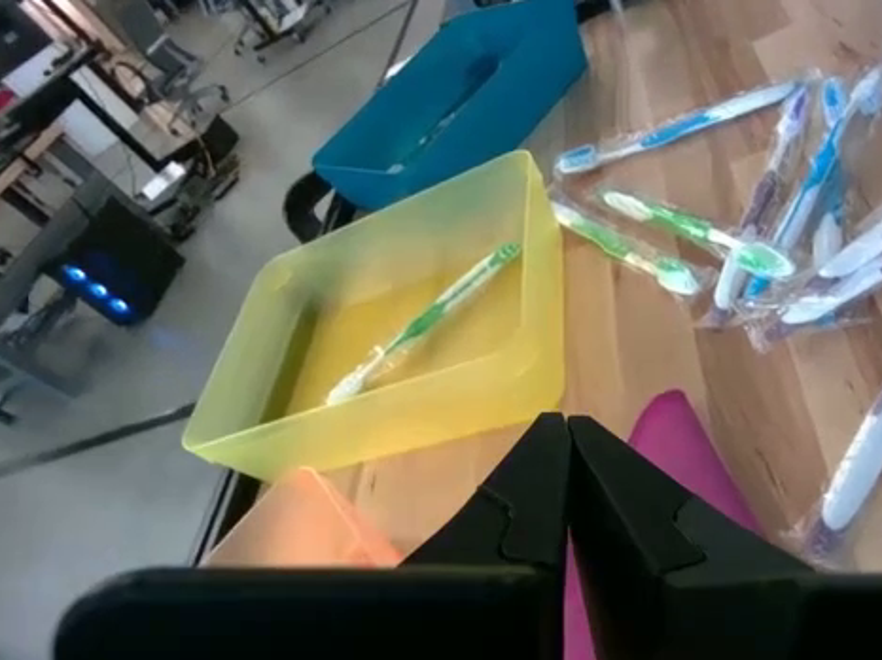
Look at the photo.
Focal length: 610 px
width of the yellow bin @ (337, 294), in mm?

280 millimeters

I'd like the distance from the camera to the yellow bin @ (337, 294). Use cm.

54.3 centimeters

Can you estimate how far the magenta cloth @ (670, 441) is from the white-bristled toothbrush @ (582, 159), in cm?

28.3 centimeters

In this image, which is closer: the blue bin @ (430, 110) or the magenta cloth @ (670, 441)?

the magenta cloth

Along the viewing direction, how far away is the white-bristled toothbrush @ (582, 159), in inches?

19.6 inches

